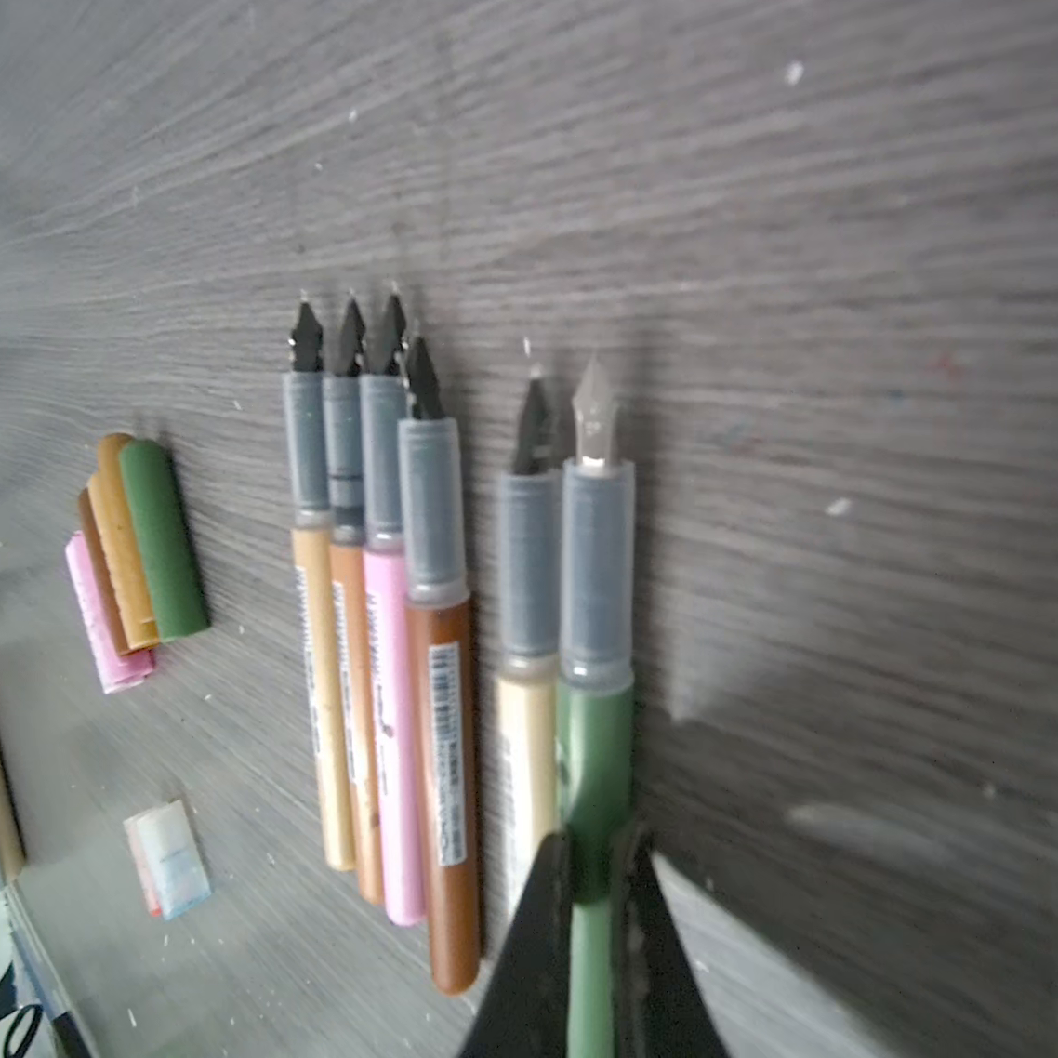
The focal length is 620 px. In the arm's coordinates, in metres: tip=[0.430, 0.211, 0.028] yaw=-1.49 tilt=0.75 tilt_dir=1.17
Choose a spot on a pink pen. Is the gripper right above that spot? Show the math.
Pink pen: at (384, 390)
Going straight down, the gripper lands at: (631, 826)
Gap right in the picture ≈ -0.043 m
Gap up in the picture ≈ 0.067 m
Picture right, in the arm's axes = (cos(yaw), sin(yaw)) = (cos(-1.49), sin(-1.49)) = (0.081, -0.997)
Picture up, in the arm's axes = (-sin(yaw), cos(yaw)) = (0.997, 0.081)
Move = gap right × picture right + gap up × picture up = -0.043 × (0.081, -0.997) + 0.067 × (0.997, 0.081) = (0.063, 0.048) m
Goal = tip + move = (0.430, 0.211) + (0.063, 0.048) = (0.493, 0.259) m
Length of the move = √(0.063² + 0.048²) = 0.079 m
Lined up (within 0.02 m)? 0.079 ≥ 0.02, so no
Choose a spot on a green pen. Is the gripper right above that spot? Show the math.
Green pen: at (594, 474)
Going straight down, the gripper lands at: (631, 826)
Gap right in the picture ≈ 0.000 m
Gap up in the picture ≈ 0.055 m
Picture right, in the arm's axes = (cos(yaw), sin(yaw)) = (cos(-1.49), sin(-1.49)) = (0.081, -0.997)
Picture up, in the arm's axes = (-sin(yaw), cos(yaw)) = (0.997, 0.081)
Move = gap right × picture right + gap up × picture up = 0.000 × (0.081, -0.997) + 0.055 × (0.997, 0.081) = (0.055, 0.004) m
Goal = tip + move = (0.430, 0.211) + (0.055, 0.004) = (0.485, 0.215) m
Length of the move = √(0.055² + 0.004²) = 0.055 m
Lined up (within 0.02 m)? 0.055 ≥ 0.02, so no
